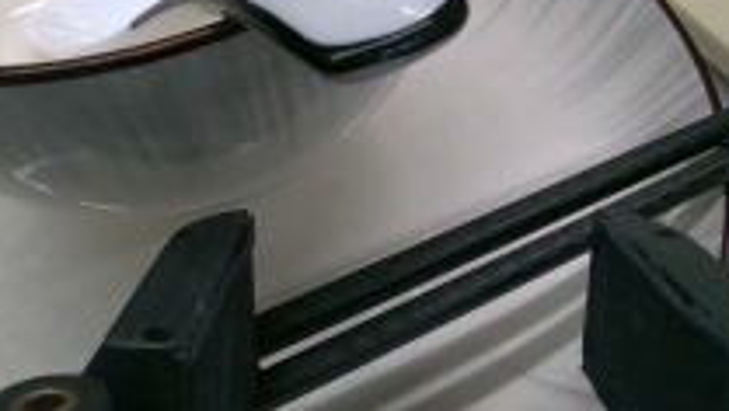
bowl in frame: YES.
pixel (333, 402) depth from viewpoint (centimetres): 13.5
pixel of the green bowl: Not in this picture.
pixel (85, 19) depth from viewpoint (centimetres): 16.3
